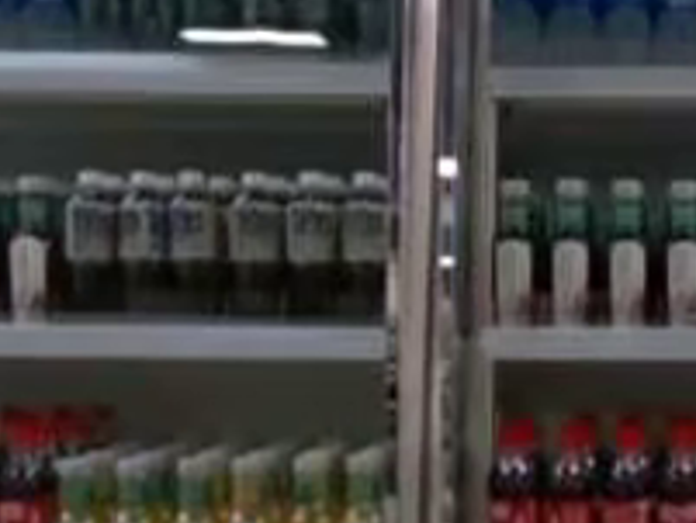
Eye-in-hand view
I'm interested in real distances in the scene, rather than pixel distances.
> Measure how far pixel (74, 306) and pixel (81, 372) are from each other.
~0.29 m.
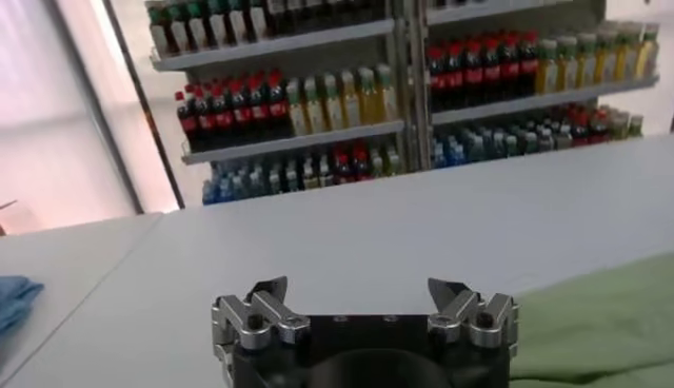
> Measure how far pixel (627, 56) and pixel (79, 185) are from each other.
~2.76 m.
